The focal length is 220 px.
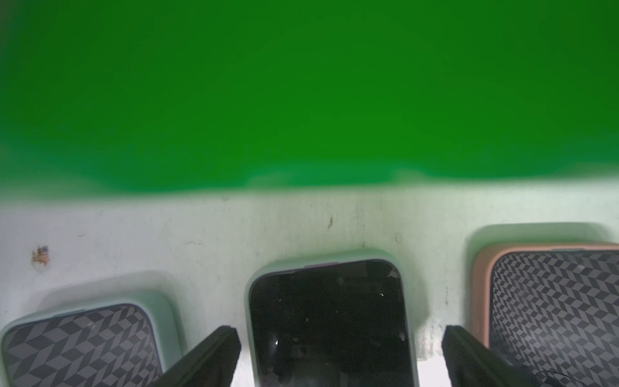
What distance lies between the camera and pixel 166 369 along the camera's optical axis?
0.336 feet

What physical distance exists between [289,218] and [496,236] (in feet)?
0.335

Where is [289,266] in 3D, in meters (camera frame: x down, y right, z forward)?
(0.031, -0.012, 0.102)

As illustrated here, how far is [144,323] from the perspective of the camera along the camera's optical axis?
0.102 meters

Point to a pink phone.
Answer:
[552,294]

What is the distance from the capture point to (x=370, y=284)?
0.322 ft

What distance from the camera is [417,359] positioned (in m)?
0.108

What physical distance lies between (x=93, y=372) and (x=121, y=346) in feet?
0.055

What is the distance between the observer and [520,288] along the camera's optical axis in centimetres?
10.2

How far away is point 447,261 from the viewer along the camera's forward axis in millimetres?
107

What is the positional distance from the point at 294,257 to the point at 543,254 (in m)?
0.117

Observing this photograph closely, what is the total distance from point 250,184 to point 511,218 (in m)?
0.129

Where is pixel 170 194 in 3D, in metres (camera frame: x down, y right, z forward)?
(-0.001, -0.071, 0.106)

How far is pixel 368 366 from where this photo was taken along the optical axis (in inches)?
3.90

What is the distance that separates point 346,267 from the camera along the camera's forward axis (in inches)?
3.87
